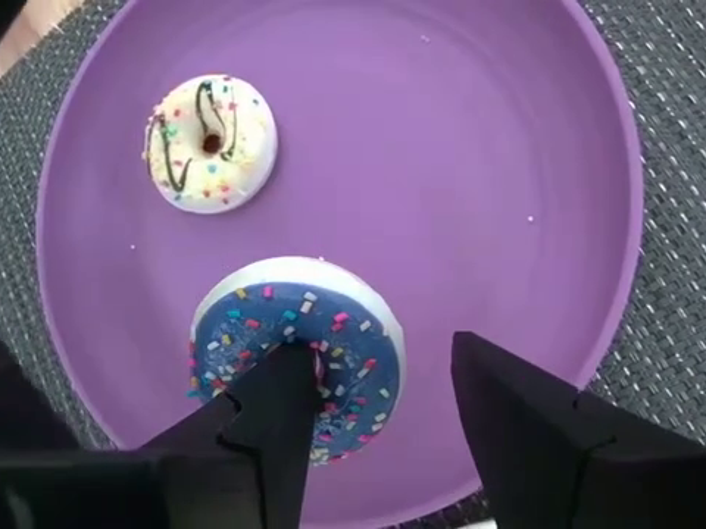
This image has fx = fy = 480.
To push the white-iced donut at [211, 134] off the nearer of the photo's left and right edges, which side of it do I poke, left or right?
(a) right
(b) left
(a)
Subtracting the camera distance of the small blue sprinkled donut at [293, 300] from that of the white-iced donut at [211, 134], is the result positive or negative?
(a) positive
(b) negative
(a)
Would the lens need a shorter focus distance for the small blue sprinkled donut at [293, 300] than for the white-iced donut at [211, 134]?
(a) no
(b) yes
(b)
